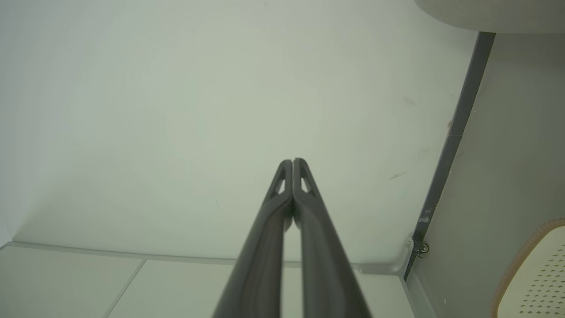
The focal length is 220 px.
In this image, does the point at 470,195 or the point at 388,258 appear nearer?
the point at 470,195

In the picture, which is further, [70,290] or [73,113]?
[70,290]

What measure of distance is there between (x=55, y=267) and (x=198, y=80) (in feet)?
3.90

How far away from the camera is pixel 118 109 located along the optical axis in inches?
28.10

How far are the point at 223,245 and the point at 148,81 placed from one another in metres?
0.74

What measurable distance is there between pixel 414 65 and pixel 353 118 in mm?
218

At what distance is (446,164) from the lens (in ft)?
2.54

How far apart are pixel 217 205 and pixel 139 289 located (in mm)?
518

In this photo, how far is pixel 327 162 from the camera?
2.631 feet

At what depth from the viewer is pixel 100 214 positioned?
0.98 metres

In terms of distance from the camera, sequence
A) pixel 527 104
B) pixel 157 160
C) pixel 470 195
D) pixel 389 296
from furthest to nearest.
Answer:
pixel 389 296 > pixel 157 160 > pixel 470 195 > pixel 527 104

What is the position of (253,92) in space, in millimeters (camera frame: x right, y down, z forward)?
(-94, -259, 678)

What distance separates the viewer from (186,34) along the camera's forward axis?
1.949 feet

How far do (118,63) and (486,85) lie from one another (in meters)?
1.09

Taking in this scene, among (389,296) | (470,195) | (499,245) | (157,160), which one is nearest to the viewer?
(499,245)

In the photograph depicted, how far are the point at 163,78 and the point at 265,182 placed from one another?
479 millimetres

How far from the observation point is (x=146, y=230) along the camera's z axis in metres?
1.02

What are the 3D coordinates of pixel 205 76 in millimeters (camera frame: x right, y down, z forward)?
(-235, -301, 655)

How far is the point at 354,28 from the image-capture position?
1.894ft

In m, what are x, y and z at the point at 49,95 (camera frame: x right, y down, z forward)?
(-0.791, -0.273, 0.695)

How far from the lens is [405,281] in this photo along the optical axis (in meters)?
1.00

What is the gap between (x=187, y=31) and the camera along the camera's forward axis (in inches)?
23.20

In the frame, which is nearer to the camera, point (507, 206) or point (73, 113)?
point (507, 206)
